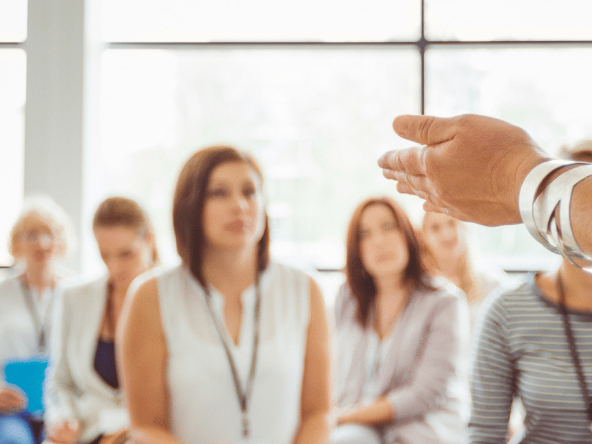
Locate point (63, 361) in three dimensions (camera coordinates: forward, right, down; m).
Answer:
(3.33, -1.06, 0.64)

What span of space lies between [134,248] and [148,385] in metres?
1.29

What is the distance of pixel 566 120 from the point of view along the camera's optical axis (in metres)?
4.83

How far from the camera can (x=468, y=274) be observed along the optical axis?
4068mm

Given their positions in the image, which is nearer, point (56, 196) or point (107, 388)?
point (107, 388)

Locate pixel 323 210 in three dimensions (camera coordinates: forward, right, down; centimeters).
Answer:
(516, 21, -8)

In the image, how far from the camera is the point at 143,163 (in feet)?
18.0

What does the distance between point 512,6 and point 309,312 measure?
334 cm

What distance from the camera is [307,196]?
518cm

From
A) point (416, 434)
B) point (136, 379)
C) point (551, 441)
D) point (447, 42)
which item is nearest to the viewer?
point (551, 441)

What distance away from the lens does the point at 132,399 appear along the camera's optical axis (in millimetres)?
2366

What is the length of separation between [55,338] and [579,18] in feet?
13.0

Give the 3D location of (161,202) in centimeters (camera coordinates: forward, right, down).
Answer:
(545, -101, -15)

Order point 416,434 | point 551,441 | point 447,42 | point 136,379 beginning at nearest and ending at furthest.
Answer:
point 551,441
point 136,379
point 416,434
point 447,42

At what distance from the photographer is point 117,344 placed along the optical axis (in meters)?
3.03

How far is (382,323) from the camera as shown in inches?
130

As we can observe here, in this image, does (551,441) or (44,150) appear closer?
(551,441)

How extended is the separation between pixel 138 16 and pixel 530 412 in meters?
4.38

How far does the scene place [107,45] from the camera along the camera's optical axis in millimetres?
5422

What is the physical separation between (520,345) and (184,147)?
12.4 ft

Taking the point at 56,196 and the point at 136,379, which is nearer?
the point at 136,379

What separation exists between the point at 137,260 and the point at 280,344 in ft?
4.32

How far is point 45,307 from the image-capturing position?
13.4 ft
